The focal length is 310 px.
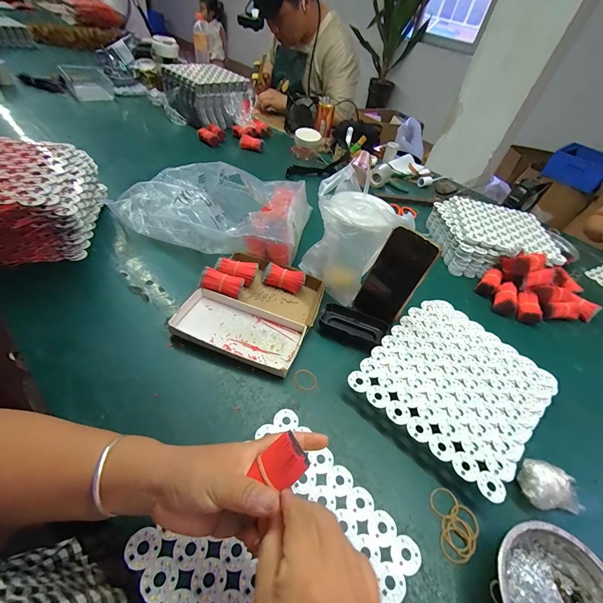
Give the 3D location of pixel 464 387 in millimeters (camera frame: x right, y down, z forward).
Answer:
(232, 122, 434)

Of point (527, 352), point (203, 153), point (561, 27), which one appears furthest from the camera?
point (561, 27)

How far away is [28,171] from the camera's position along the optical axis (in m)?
0.477

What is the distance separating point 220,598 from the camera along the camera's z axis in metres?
0.273

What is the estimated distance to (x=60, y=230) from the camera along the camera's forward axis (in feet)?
1.607

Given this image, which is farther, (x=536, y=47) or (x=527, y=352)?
(x=536, y=47)

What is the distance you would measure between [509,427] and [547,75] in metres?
1.876

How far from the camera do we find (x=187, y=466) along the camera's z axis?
9.63 inches

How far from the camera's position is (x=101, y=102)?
1092mm

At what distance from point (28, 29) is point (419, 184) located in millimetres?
2045

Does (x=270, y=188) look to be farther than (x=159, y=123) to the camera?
No

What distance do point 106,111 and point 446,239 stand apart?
1.204m

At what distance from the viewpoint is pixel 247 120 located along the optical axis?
1.033 m

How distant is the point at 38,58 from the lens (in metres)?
1.276

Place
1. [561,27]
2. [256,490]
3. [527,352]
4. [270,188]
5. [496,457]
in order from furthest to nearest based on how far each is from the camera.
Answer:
[561,27], [270,188], [527,352], [496,457], [256,490]

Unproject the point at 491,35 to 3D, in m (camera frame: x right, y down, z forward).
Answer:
(0.883, -1.239, 1.422)

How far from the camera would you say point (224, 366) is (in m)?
0.438

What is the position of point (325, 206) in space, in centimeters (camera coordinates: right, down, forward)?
(3.5, -13.9, 44.8)

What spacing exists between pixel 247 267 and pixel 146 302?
172 mm

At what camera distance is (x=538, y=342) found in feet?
1.827

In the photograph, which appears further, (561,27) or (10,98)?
(561,27)

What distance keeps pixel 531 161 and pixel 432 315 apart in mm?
2344

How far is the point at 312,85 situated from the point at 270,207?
816mm
